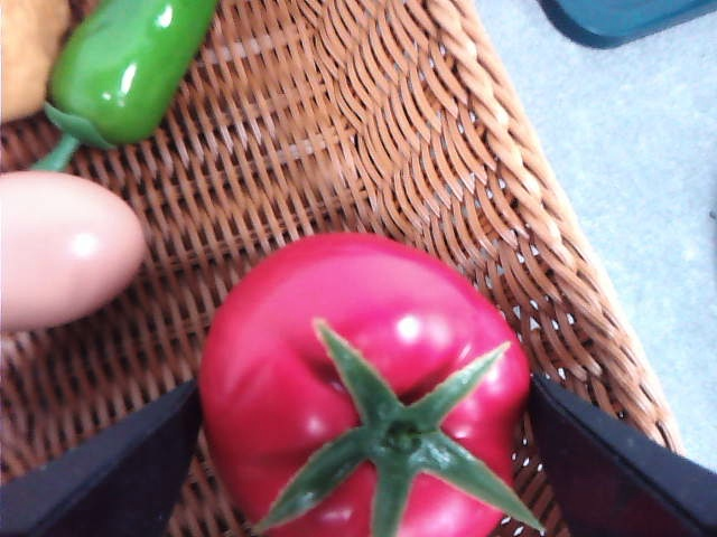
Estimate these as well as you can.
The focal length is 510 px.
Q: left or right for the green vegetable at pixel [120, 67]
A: Left, judging by the image.
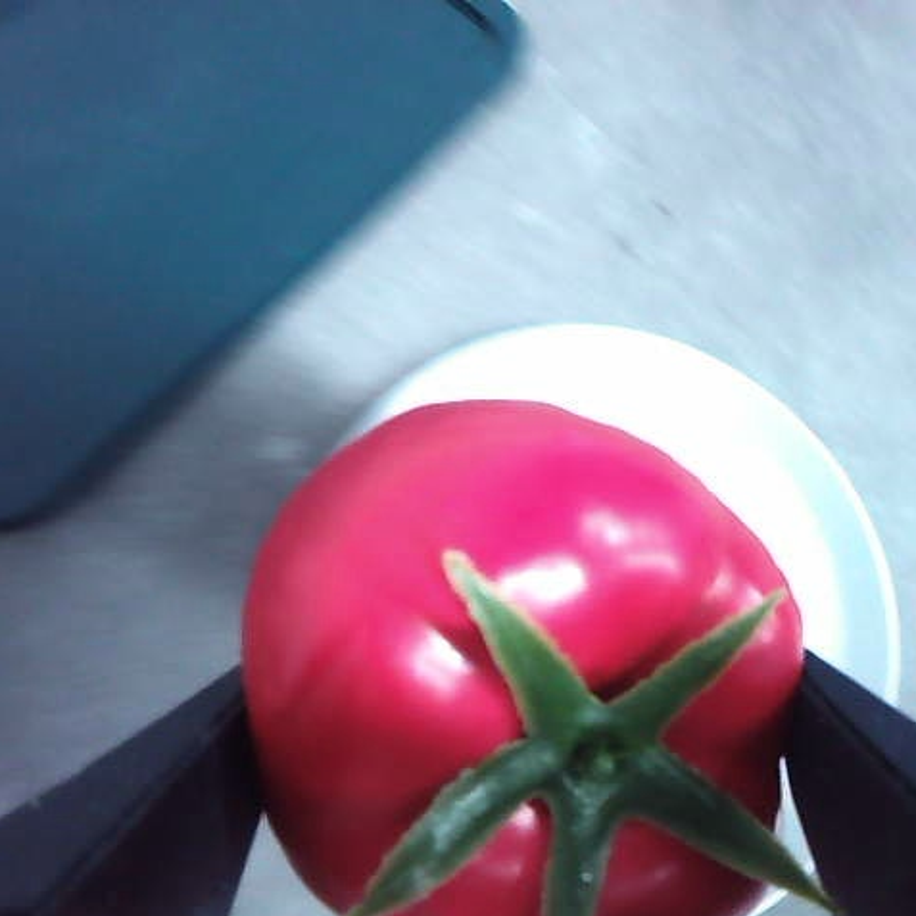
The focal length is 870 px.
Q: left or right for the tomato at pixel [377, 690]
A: Left, judging by the image.
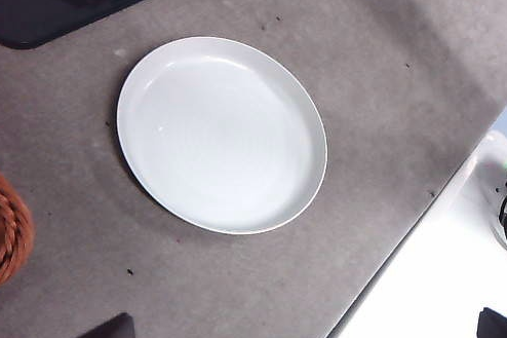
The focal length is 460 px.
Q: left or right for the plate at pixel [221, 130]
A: Left, judging by the image.
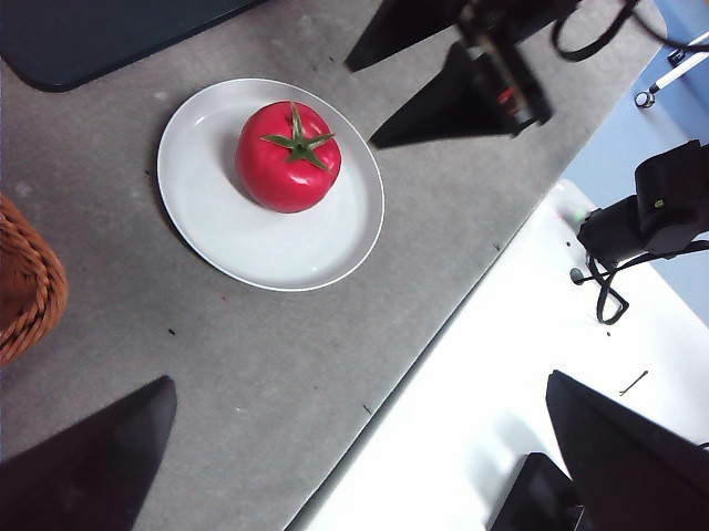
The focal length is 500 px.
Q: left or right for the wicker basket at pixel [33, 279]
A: Left, judging by the image.
